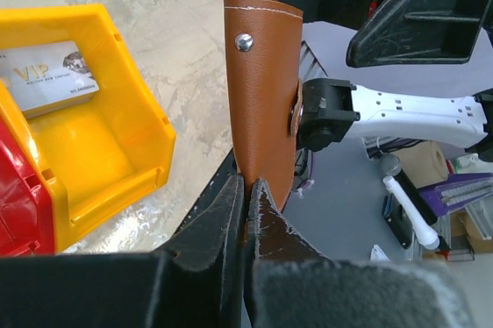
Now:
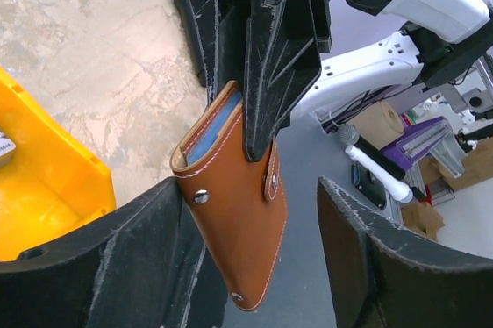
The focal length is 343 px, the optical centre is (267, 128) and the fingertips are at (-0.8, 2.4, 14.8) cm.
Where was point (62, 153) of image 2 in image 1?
[138, 107]
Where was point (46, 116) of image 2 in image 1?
[134, 68]
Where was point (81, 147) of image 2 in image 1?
[156, 106]
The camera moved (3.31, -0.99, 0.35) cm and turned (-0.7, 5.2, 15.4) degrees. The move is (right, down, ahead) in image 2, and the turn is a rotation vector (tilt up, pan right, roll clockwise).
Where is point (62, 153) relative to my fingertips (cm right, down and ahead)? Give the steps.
In image 1: (138, 107)
Lens distortion: small
With the camera's turn undone = (138, 107) rotated by (0.7, -5.2, -15.4) degrees = (100, 143)
Disparity in x = 100 - 62 = 38 px
Pixels from centre = 100 - 267 = -167 px
Depth = (focal length × move right - pixels from centre × move ahead) / disparity = (343 × 3.31 - (-167) × 0.35) / 38 = (1135.33 - (-58.45)) / 38 = 1193.78 / 38 = 31.4 cm
Right of the camera ≈ -19.0 cm
Down from the camera ≈ 2.4 cm
From the fingertips = (right, down, depth) - fingertips = (-19.0, 2.4, 31.4) - (-0.8, 2.4, 14.8) = (-18.2, 0.0, 16.6) cm
Between the fingers? no
